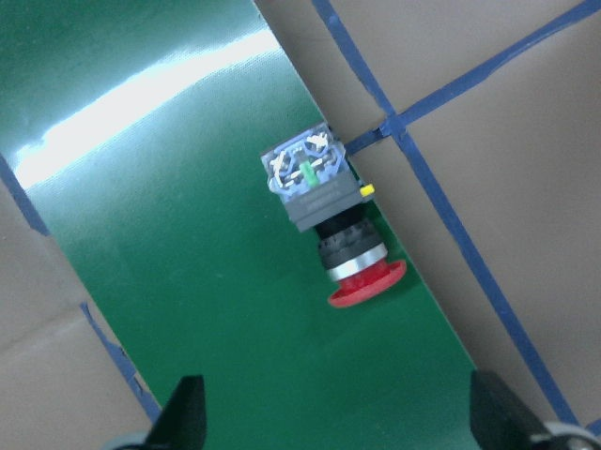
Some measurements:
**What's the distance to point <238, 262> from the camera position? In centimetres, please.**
I'd say 22.0 cm.

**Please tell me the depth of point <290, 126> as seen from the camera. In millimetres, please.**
Estimated at 217 mm.

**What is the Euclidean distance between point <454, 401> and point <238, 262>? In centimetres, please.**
Best guess: 13.0 cm.

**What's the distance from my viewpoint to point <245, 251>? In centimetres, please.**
I'd estimate 22.0 cm.

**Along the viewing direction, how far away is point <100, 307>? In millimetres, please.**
223 mm.

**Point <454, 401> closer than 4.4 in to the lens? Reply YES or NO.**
NO

